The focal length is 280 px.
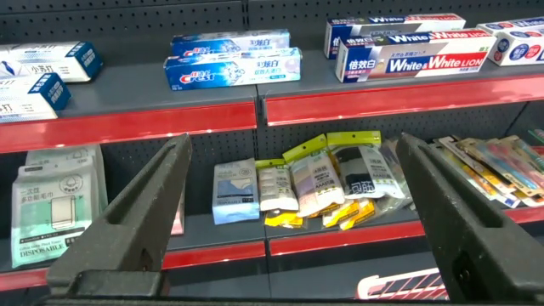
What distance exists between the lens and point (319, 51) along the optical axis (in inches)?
20.32

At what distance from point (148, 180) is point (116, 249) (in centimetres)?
3.0

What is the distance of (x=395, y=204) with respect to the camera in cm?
69.2

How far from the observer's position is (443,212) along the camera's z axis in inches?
3.55

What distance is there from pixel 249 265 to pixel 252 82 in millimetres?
796

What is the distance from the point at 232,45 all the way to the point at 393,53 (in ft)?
0.85

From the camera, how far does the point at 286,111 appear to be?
407 mm

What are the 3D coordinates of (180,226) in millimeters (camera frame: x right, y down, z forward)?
(-212, 184, 711)

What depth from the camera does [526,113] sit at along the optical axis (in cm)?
89.4

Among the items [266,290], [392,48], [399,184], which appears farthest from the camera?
[266,290]

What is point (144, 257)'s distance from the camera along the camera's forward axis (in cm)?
8.0

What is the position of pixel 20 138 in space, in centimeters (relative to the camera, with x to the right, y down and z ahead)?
(-33.8, -2.3, 39.1)

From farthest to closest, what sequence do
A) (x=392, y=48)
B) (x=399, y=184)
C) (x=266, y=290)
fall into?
1. (x=266, y=290)
2. (x=399, y=184)
3. (x=392, y=48)

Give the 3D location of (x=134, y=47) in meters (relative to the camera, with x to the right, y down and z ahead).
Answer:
(-0.260, -0.216, 0.562)

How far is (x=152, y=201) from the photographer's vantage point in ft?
0.28

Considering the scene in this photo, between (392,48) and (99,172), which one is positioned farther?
(99,172)

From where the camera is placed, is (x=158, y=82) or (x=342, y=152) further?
(x=342, y=152)

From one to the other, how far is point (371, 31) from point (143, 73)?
38.9 cm

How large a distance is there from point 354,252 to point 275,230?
15.23 inches

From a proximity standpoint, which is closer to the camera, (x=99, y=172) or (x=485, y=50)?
(x=485, y=50)

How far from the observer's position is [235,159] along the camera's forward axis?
87.8 cm

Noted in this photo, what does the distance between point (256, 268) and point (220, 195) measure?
1.355 ft

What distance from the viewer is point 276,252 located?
718 millimetres
